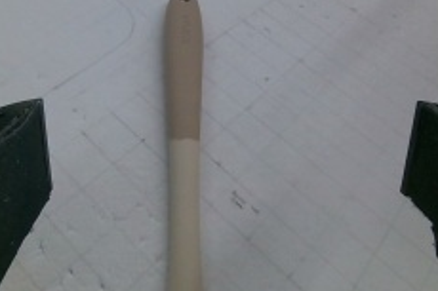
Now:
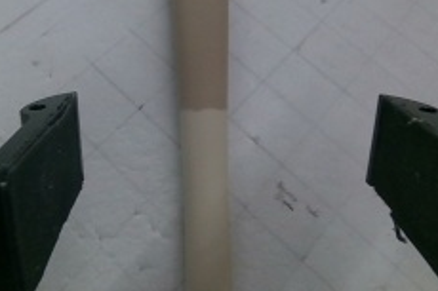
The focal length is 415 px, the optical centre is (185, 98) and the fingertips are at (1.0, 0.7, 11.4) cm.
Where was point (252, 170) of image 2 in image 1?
[215, 182]
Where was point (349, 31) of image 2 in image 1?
[283, 98]
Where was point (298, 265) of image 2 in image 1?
[244, 243]
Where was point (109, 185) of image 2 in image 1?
[120, 187]
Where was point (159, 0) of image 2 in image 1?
[157, 74]
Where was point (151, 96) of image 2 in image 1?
[150, 133]
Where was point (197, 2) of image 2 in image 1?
[181, 75]
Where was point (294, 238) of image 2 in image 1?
[242, 225]
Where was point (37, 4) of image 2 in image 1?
[76, 74]
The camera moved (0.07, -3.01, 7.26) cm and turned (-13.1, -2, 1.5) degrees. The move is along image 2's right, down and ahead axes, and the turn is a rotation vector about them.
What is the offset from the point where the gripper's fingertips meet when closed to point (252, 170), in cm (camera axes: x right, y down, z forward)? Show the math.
Same point in image 1: (215, 182)
Lens distortion: small
Without the rotation = (215, 182) rotated by (13.1, 2, -1.5) degrees = (230, 85)
Shift in y = 85 − 170 = -85 px
Pixels from centre = 85 − 98 = -13 px
Depth = (focal length × move down − pixels from centre × move ahead) / shift = (415 × (-3.01) − (-13) × 7.26) / (-85) = (-1249.15 − (-94.38)) / (-85) = -1154.77 / (-85) = 13.6 cm
Right of the camera = (x − centre x) × depth / focal length = (252 − 185) × 13.6 / 415 = 2.2 cm
Down from the camera = (y − centre y) × depth / focal length = (170 − 98) × 13.6 / 415 = 2.4 cm
From the fingertips = (right, down, depth) − fingertips = (2.2, 2.4, 13.6) − (1.0, 0.7, 11.4) = (1.2, 1.7, 2.2) cm
Between the fingers? no
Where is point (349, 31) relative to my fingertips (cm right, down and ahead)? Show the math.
Same point in image 1: (283, 98)
Lens distortion: small
Without the rotation = (283, 98) rotated by (13.1, 2, -1.5) degrees = (300, -2)
Shift in x = 300 − 349 = -49 px
Pixels from centre = 300 − 185 = 115 px
Depth = (focal length × move right − pixels from centre × move ahead) / shift = (415 × 0.07 − 115 × 7.26) / (-49) = (29.05 − 834.9) / (-49) = -805.85 / (-49) = 16.4 cm
Right of the camera = (x − centre x) × depth / focal length = (349 − 185) × 16.4 / 415 = 6.5 cm
Down from the camera = (y − centre y) × depth / focal length = (31 − 98) × 16.4 / 415 = -2.6 cm
From the fingertips = (right, down, depth) − fingertips = (6.5, -2.6, 16.4) − (1.0, 0.7, 11.4) = (5.5, -3.3, 5.0) cm
Between the fingers? no
